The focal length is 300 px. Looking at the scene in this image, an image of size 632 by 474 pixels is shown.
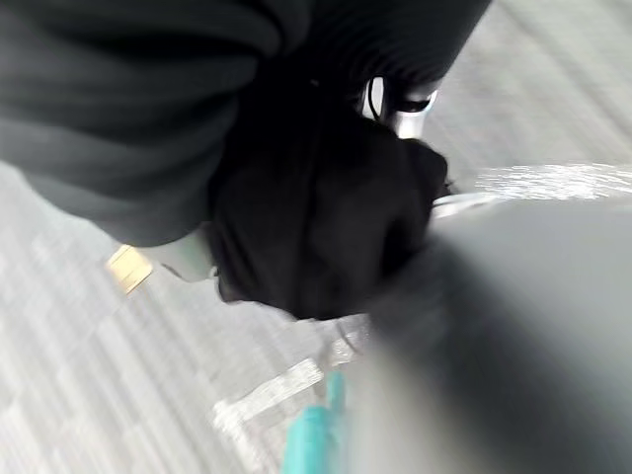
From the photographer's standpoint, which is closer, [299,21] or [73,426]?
[299,21]

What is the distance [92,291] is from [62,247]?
0.751 feet

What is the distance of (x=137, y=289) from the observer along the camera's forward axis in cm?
104.3

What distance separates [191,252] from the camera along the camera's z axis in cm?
11.8

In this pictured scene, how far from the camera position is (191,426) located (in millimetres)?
960

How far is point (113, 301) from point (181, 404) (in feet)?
1.43

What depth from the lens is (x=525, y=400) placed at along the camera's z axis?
101 millimetres

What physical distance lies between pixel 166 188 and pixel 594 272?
174 mm

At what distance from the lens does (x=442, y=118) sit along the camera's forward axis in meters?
0.83

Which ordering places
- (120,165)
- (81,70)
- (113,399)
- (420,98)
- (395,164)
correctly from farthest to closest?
(113,399), (420,98), (395,164), (120,165), (81,70)

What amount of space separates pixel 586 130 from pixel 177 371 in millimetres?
1356

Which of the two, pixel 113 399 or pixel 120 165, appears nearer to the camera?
pixel 120 165

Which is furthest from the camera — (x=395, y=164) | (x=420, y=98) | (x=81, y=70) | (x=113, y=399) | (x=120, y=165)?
(x=113, y=399)

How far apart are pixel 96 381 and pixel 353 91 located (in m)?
1.31

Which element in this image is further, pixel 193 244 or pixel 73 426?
pixel 73 426

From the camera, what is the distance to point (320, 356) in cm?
87.7

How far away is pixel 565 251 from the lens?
143 mm

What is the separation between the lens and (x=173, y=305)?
1005 mm

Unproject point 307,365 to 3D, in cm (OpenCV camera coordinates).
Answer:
(-0.1, 34.8, 88.5)

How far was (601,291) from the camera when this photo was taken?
121 mm

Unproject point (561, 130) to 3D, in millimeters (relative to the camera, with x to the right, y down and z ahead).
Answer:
(648, -302, 756)

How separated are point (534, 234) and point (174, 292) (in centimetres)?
103.8

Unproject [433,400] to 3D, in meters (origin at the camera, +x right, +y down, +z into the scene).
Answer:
(0.050, 0.060, 0.118)
